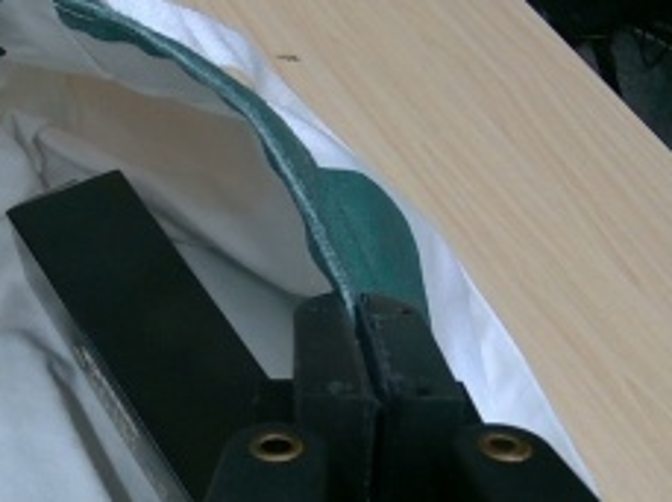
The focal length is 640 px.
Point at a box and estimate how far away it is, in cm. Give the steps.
Position in the image: (127, 306)
Edges: (86, 369), (207, 291)
Apparent size = √((207 − 86)² + (369 − 291)²) = 144 px
Actual size ≈ 5.3 cm
Distance = focal length × actual size / apparent size = 640 × 5.3 / 144 = 23.6 cm
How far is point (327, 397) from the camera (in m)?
0.079
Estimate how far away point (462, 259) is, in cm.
35.6
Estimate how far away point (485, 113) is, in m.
0.421
